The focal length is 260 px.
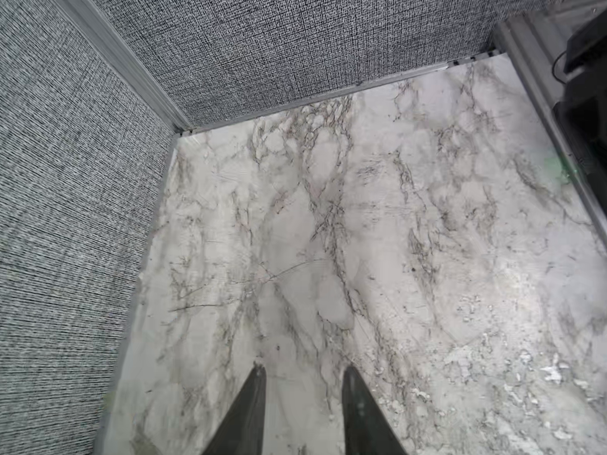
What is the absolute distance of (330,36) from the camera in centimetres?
51.6

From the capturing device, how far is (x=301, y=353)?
35.5cm

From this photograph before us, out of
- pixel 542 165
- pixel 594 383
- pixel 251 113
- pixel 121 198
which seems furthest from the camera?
pixel 251 113

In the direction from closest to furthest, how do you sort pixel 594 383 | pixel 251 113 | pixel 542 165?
pixel 594 383
pixel 542 165
pixel 251 113

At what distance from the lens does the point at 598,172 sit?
1.132 ft

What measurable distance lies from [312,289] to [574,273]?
12.67 inches

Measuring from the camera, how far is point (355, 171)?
1.483 feet

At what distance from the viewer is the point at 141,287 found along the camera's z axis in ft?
1.543

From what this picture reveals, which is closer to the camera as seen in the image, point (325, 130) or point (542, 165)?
point (542, 165)

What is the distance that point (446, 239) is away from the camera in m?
0.369

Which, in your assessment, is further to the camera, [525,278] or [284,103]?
[284,103]

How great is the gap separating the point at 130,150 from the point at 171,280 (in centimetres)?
27.4

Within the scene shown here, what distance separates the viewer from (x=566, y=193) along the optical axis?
0.355 metres

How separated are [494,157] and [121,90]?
691mm

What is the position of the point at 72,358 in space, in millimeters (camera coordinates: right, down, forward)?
(-359, 189, 386)

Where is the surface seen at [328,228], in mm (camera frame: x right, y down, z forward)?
(41, 2, 421)

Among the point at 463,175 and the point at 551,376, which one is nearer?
the point at 551,376

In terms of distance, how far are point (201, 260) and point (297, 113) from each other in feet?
1.109

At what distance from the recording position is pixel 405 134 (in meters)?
0.456

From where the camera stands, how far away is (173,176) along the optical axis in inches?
22.24

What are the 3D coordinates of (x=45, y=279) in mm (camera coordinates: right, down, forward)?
(-381, 72, 370)

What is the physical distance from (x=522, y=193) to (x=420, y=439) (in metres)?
0.331

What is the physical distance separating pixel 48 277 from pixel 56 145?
0.194m
